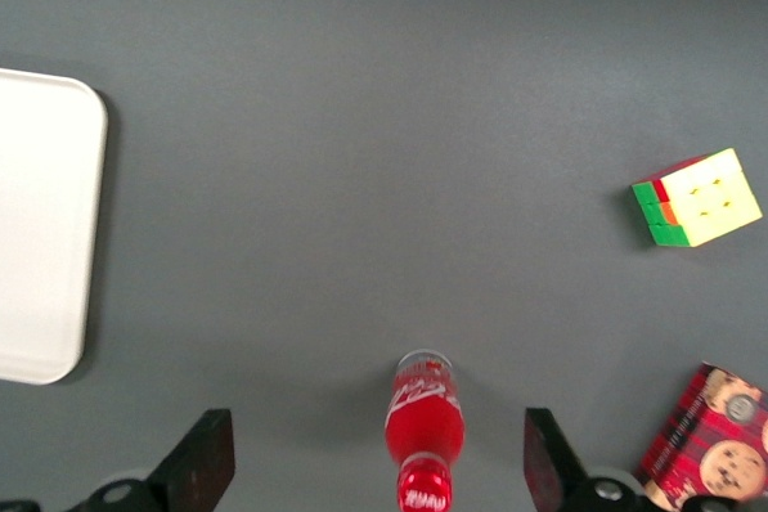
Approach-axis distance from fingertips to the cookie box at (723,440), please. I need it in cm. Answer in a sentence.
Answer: Counting only the direction the gripper points, the cookie box at (723,440) is ahead of the jaw tips by 21.7 cm.
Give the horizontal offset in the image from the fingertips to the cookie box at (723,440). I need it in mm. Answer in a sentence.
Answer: The left-right offset of the cookie box at (723,440) with respect to the end effector is 259 mm to the right.
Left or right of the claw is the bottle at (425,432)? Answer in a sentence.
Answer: The bottle at (425,432) is positioned to the gripper's right.
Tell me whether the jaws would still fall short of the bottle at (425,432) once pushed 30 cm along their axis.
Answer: no
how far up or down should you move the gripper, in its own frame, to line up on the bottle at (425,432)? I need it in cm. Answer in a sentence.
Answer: The up/down offset of the bottle at (425,432) from the tool axis, in the tool frame, is 7.3 cm down.
